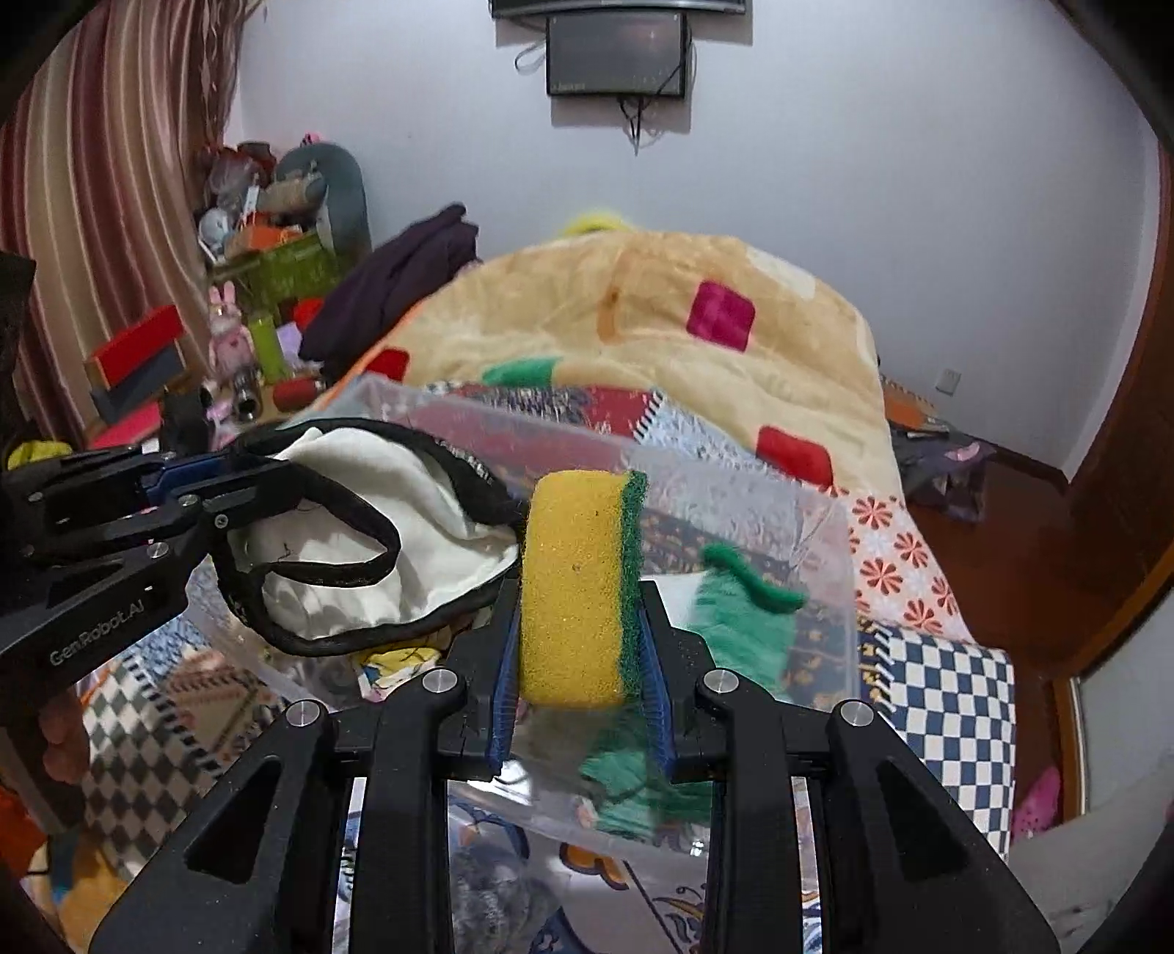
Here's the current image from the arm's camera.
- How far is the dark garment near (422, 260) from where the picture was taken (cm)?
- Its depth is about 71 centimetres.
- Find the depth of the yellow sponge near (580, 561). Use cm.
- Estimated at 11 centimetres.
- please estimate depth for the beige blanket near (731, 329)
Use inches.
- It's 21 inches away.
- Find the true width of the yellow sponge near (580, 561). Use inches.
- About 1 inch across.
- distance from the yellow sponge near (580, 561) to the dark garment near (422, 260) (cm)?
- roughly 79 centimetres
